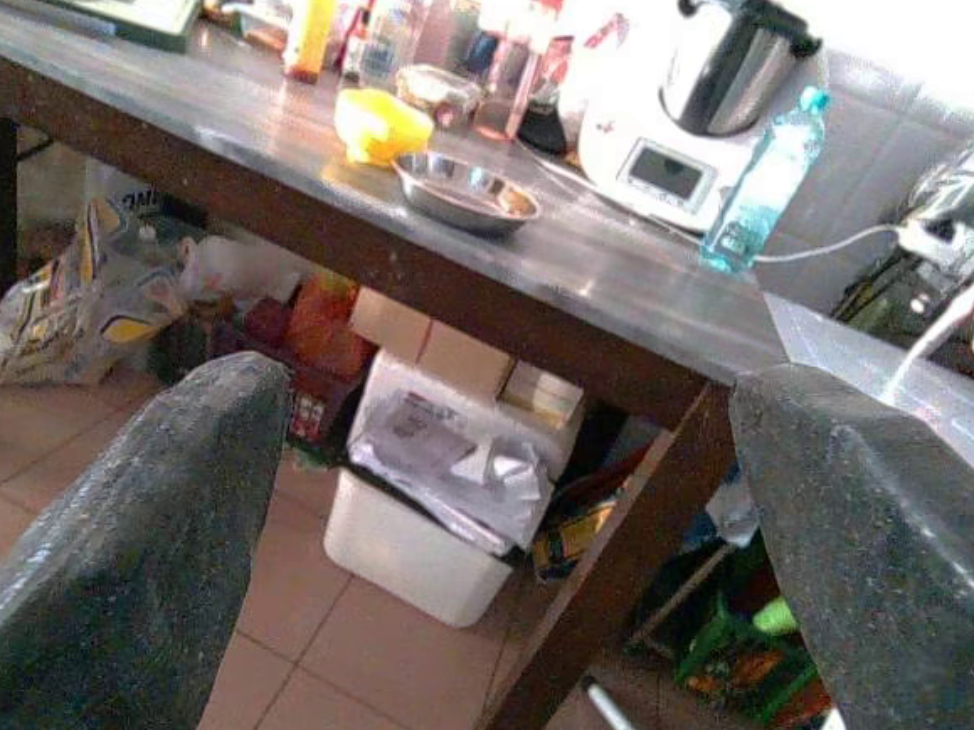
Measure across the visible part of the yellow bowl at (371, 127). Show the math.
Actual size: about 10.3 cm
Opposite edges: (337, 127), (433, 127)
Size in the image = 433 - 337 = 96 px
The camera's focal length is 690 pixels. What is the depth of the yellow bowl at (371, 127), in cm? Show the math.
Depth = focal length * actual size / size in the image = 690 * 10.3 / 96 = 74.0 cm
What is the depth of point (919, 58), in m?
1.081
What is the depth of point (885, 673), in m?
0.069
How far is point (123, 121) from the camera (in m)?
0.697
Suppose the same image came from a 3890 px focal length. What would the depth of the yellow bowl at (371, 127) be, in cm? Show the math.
Depth = focal length * actual size / size in the image = 3890 * 10.3 / 96 = 417.4 cm
